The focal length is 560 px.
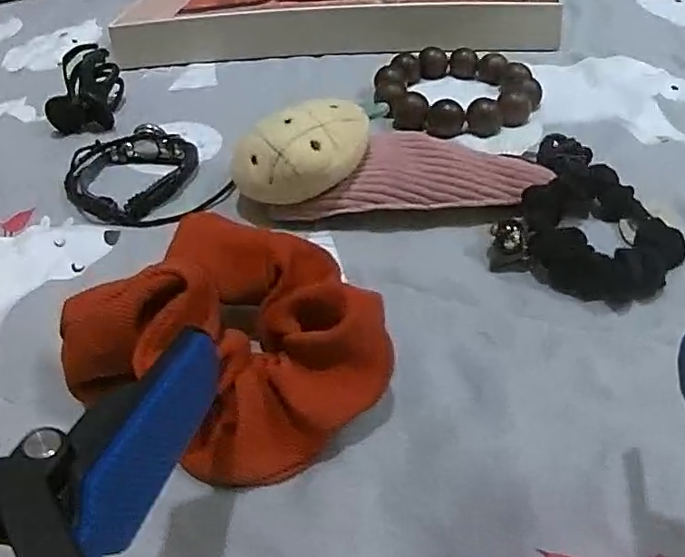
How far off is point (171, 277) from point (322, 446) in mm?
59

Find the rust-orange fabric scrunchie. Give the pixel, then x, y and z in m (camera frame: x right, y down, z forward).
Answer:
[261, 319], at (-0.023, 0.012, 0.160)

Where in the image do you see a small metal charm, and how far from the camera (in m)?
[510,241], 0.196 m

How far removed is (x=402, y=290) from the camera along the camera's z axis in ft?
0.645

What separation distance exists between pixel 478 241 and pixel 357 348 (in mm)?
89

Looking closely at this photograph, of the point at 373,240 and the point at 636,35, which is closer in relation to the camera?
the point at 373,240

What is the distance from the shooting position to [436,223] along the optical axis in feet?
0.727

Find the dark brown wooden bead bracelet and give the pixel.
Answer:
(458, 92)

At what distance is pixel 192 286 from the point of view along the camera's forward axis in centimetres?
13.8

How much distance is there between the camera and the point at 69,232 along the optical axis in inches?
9.42

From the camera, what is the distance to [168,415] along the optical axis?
0.324 feet

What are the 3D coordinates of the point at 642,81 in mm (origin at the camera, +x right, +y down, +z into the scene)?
(186, -118, 294)

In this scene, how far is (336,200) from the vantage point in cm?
21.7

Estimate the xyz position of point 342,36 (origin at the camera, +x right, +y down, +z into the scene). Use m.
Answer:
(-0.003, -0.161, 0.351)

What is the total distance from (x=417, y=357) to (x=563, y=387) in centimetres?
4.6

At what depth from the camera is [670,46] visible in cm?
33.2

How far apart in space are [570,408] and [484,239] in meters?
0.082

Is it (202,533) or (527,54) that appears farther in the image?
(527,54)

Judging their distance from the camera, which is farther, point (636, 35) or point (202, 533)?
point (636, 35)

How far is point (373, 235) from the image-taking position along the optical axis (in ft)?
0.722
